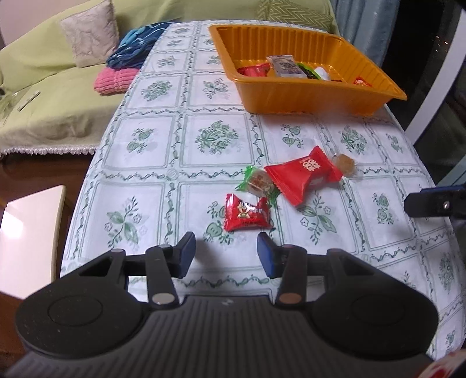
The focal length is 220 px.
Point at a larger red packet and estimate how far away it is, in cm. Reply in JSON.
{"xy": [304, 176], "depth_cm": 17.8}
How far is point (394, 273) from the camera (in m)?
0.151
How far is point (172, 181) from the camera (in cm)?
20.5
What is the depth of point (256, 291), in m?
0.152
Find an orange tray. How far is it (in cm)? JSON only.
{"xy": [320, 96], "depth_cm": 23.3}
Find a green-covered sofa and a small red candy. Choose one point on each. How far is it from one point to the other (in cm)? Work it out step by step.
Green-covered sofa: pixel (52, 96), depth ≈ 94.1 cm
Small red candy: pixel (246, 212), depth ≈ 17.3 cm
Gap in the image plane ≈ 124.8 cm
Depth gap = 94.1 - 17.3 = 76.8 cm
Distance = √(gap in the image plane² + depth gap²) = √(124.8² + 76.8²) = 146.5 cm
